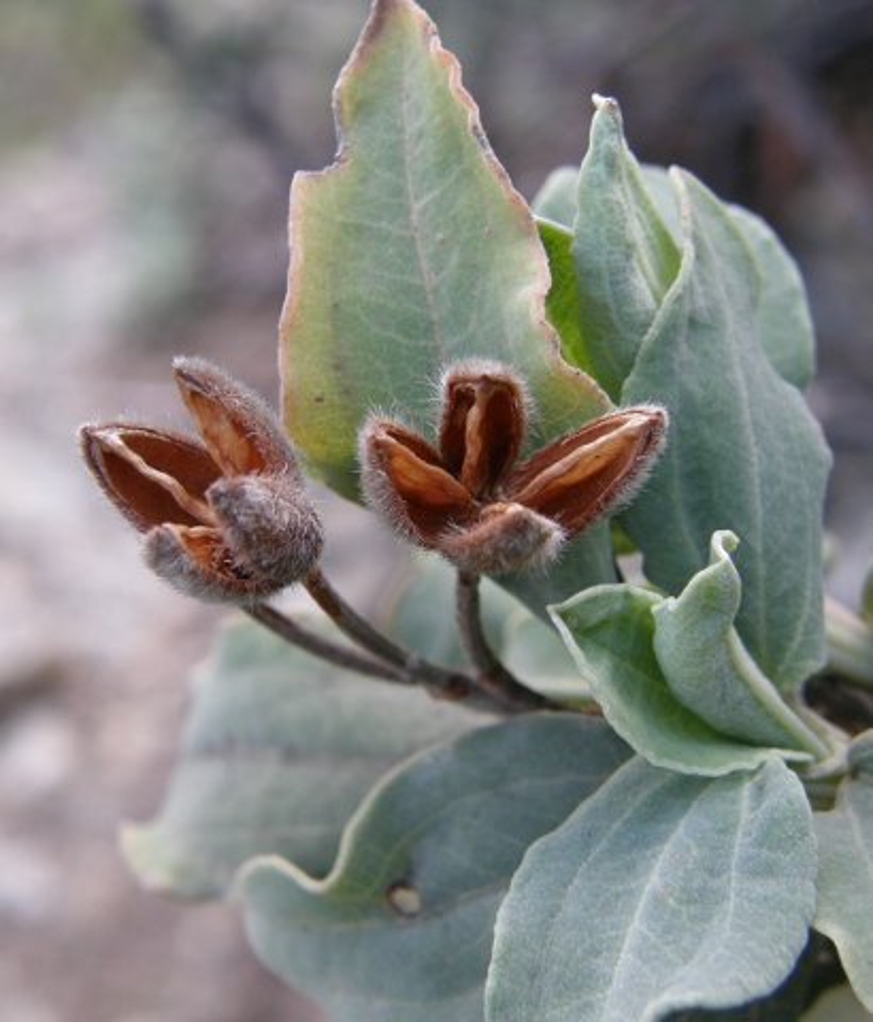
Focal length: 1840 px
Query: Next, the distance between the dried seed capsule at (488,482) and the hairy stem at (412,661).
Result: Best guess: 13 mm.
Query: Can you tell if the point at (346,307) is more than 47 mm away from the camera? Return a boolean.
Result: true
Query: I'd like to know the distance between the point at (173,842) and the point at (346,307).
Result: ~50 mm
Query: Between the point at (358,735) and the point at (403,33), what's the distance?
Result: Best guess: 49 mm.
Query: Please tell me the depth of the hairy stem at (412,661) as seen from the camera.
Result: It's roughly 100 mm from the lens.
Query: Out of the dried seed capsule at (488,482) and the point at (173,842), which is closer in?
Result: The dried seed capsule at (488,482) is closer.
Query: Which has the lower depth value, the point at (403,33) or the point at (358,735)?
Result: The point at (403,33) is the nearer one.
